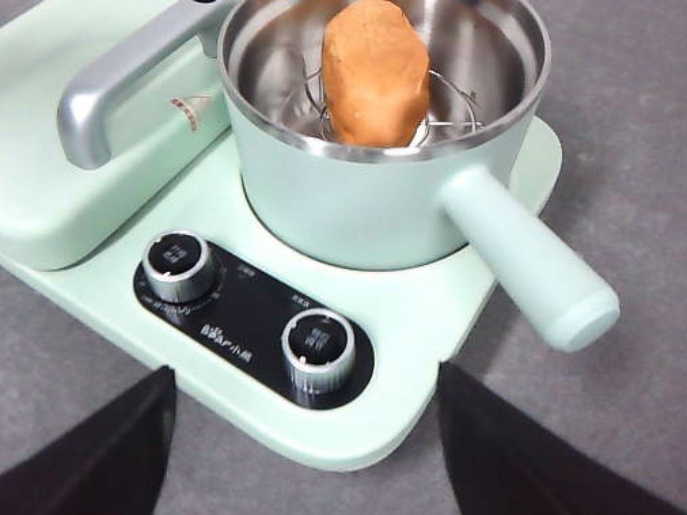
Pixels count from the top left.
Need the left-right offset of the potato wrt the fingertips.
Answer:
3.4 centimetres right.
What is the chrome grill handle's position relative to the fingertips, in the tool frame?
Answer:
8.6 centimetres left, then 4.6 centimetres up, then 23.0 centimetres forward.
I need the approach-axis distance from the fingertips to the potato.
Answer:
19.5 centimetres.
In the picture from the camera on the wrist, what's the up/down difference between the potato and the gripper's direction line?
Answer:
4.2 centimetres up.
